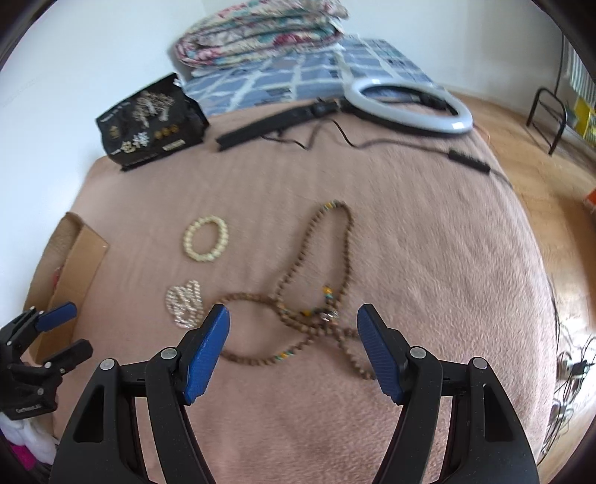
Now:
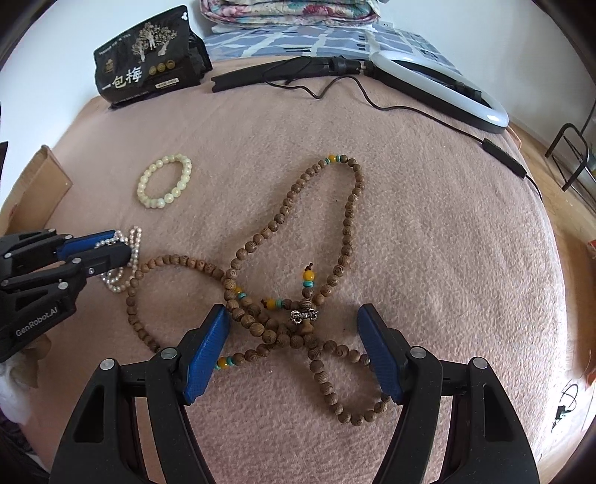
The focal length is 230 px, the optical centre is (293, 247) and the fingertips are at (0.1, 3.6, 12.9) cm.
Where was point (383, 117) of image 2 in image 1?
[362, 156]
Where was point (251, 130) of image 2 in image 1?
[264, 188]
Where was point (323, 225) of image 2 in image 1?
[331, 256]
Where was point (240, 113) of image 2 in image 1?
[250, 172]
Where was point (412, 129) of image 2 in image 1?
[386, 160]
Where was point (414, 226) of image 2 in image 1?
[393, 243]
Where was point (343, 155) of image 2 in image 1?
[336, 200]
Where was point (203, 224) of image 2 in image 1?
[249, 268]
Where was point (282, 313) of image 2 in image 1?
[315, 317]
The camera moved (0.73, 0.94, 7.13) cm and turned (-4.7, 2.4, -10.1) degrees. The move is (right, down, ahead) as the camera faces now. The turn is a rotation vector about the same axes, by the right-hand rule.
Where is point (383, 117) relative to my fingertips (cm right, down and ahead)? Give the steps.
Match in image 1: (362, 156)
Lens distortion: too large to triangulate
Depth: about 19.7 cm
Right of the camera: about 9.4 cm
Down from the camera: about -13.5 cm
From the fingertips = (right, down, depth) - fingertips = (9.4, -13.5, 19.7) - (0.1, 3.6, 12.9) = (9.3, -17.1, 6.8) cm
Between the fingers? no
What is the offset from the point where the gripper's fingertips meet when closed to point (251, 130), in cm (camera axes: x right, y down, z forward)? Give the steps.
Match in image 1: (264, 188)
Lens distortion: too large to triangulate
Depth: about 19.3 cm
Right of the camera: about -3.9 cm
Down from the camera: about -11.0 cm
From the fingertips = (right, down, depth) - fingertips = (-3.9, -11.0, 19.3) - (0.1, 3.6, 12.9) = (-4.0, -14.6, 6.4) cm
Between the fingers? no
